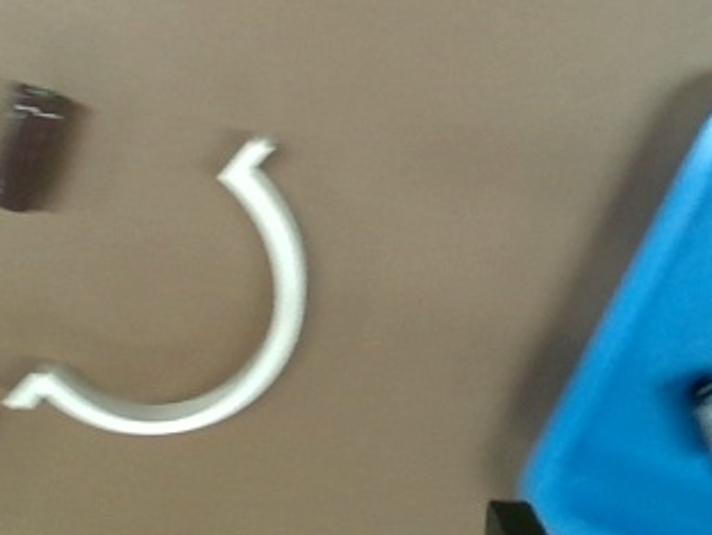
greater camera distance (the dark brown block at (28,144), the surface at (674,520)): The surface at (674,520).
depth to the white curved clip at (283,319): 45.3 cm.
range to the surface at (308,58): 44.1 cm.
the surface at (406,89) depth estimate: 44.6 cm.
